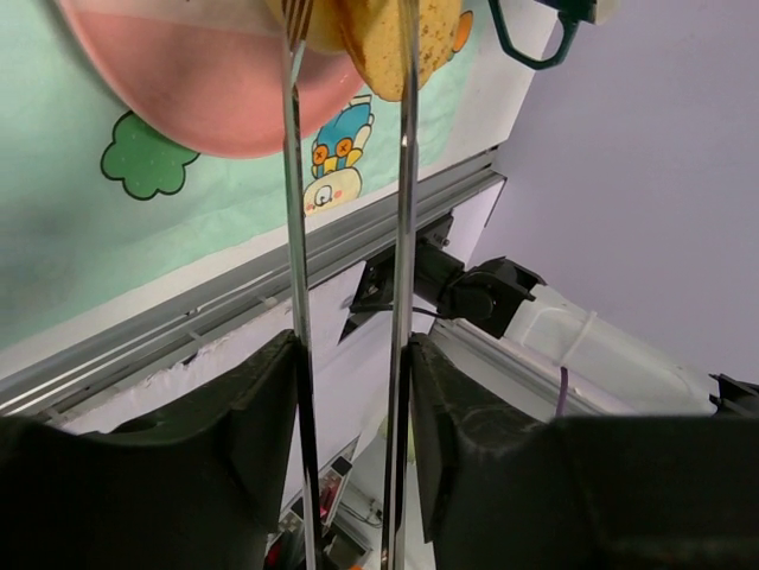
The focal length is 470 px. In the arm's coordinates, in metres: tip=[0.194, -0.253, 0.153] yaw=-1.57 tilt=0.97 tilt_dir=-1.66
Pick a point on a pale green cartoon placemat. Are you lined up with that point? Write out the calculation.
Pale green cartoon placemat: at (109, 207)
Where the gripper would land, going straight down: (96, 179)
Error right in the picture ≈ -0.001 m
Error up in the picture ≈ -0.016 m
Picture right, in the arm's axes = (cos(yaw), sin(yaw)) = (cos(-1.57), sin(-1.57)) = (0.001, -1.000)
Picture up, in the arm's axes = (-sin(yaw), cos(yaw)) = (1.000, 0.001)
Move = error right * picture right + error up * picture up = -0.001 * (0.001, -1.000) + (-0.016) * (1.000, 0.001) = (-0.016, 0.001) m
Target = tip + move = (0.194, -0.253) + (-0.016, 0.001) = (0.178, -0.252) m
Length of the move = sqrt((-0.016)^2 + 0.001^2) = 0.016 m
Lined up (within 0.02 m)? 0.016 < 0.02, so yes
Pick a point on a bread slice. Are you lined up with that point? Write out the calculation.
Bread slice: at (370, 23)
Where the gripper would land, going straight down: (96, 179)
Error right in the picture ≈ 0.102 m
Error up in the picture ≈ 0.042 m
Picture right, in the arm's axes = (cos(yaw), sin(yaw)) = (cos(-1.57), sin(-1.57)) = (0.001, -1.000)
Picture up, in the arm's axes = (-sin(yaw), cos(yaw)) = (1.000, 0.001)
Move = error right * picture right + error up * picture up = 0.102 * (0.001, -1.000) + 0.042 * (1.000, 0.001) = (0.042, -0.102) m
Target = tip + move = (0.194, -0.253) + (0.042, -0.102) = (0.236, -0.355) m
Length of the move = sqrt(0.042^2 + (-0.102)^2) = 0.110 m
Lined up (within 0.02 m)? 0.110 >= 0.02, so no
